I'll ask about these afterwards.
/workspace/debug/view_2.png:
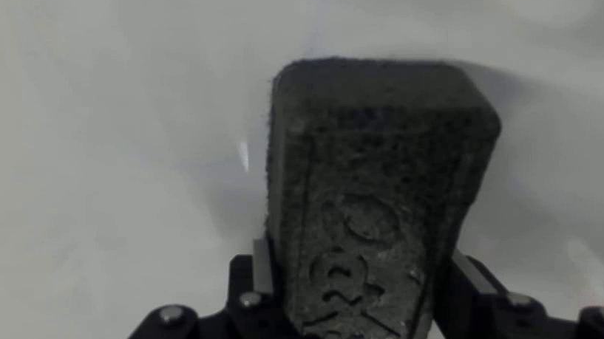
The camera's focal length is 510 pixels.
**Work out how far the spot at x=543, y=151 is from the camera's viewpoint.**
17.5 cm

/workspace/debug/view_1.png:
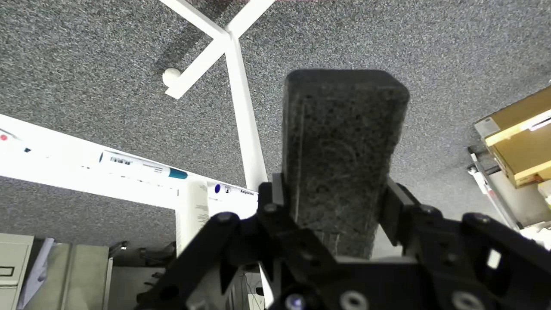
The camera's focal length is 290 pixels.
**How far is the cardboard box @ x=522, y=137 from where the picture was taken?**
206.7 cm

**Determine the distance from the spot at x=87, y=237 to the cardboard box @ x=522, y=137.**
343.7 cm

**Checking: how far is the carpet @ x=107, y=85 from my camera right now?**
124.8 cm

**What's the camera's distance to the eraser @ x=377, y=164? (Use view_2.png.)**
12.7 cm

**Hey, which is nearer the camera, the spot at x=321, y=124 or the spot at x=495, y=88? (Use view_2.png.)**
the spot at x=321, y=124

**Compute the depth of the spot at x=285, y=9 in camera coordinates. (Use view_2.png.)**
14.6 cm

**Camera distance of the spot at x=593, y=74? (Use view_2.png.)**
16.4 cm

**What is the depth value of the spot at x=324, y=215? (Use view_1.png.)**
15.2 cm

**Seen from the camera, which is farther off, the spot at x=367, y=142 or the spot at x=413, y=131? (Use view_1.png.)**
the spot at x=413, y=131

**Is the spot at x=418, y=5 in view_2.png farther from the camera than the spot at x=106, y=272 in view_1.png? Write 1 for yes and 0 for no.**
0

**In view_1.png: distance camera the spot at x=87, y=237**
248.5 cm

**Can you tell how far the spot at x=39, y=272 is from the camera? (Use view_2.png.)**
18.3 cm

